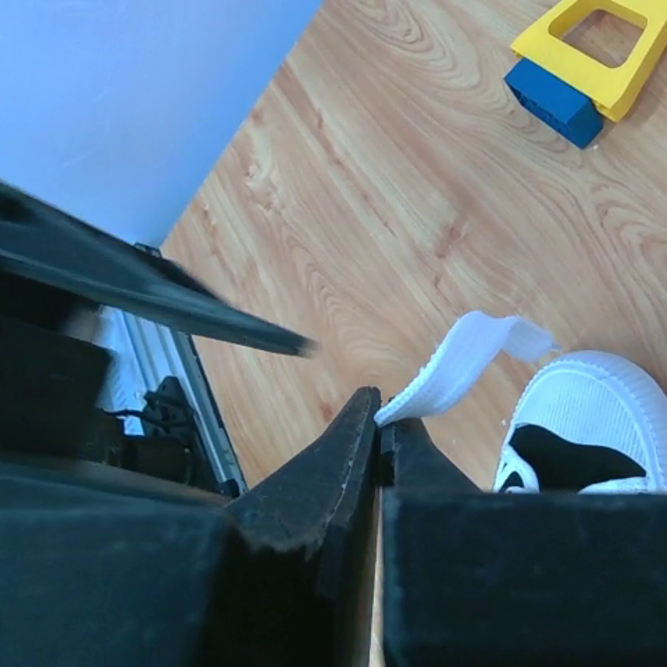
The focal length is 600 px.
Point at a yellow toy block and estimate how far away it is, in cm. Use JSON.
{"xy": [607, 84], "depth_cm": 34.7}
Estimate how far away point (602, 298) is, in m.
0.36
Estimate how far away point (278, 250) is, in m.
0.56
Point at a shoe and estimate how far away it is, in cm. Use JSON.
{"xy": [596, 438], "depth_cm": 30.4}
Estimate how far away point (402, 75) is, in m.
0.50
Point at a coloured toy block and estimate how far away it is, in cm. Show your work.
Pixel: (546, 96)
Opposite edges: (512, 70), (597, 132)
Apparent size = sqrt((597 - 512)**2 + (132 - 70)**2) = 105 px
Physical size ~ 6.9 cm
Depth = focal length * physical size / apparent size = 600 * 6.9 / 105 = 39.4 cm
